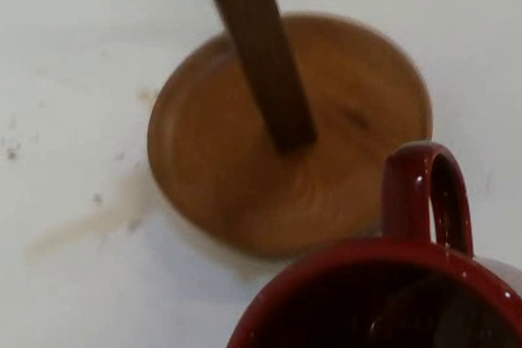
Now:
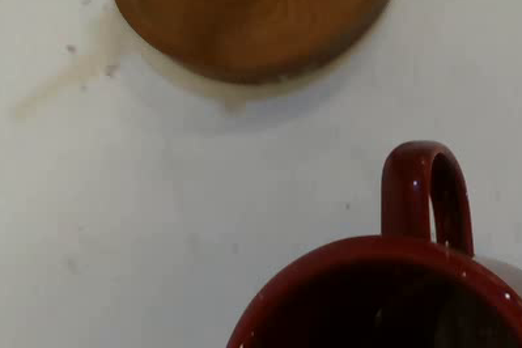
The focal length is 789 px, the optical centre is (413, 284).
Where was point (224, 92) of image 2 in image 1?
[241, 262]
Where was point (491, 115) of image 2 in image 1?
hidden
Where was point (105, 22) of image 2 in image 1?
[135, 178]
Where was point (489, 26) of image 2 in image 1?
[499, 240]
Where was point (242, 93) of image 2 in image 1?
[259, 266]
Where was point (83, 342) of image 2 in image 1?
out of view
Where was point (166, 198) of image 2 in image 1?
out of view
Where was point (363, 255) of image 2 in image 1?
moved
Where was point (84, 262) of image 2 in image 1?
out of view
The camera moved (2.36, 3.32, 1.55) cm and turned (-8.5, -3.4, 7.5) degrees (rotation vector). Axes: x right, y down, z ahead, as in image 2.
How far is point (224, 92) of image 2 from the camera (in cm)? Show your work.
In image 1: (241, 262)
Lens distortion: small
Without the rotation = (241, 262) rotated by (8.5, 3.4, -7.5) degrees = (278, 165)
Disparity in y = 165 - 92 = 73 px
Pixels from centre = 165 - 284 = -119 px
Depth = (focal length * move down - pixels from centre * move ahead) / disparity = (789 * 3.32 - (-119) * 1.55) / 73 = (2619.48 - (-184.45)) / 73 = 2803.93 / 73 = 38.4 cm
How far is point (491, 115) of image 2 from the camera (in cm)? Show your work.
In image 1: hidden, so can't triangulate
Depth by eye ≈ 35.6 cm
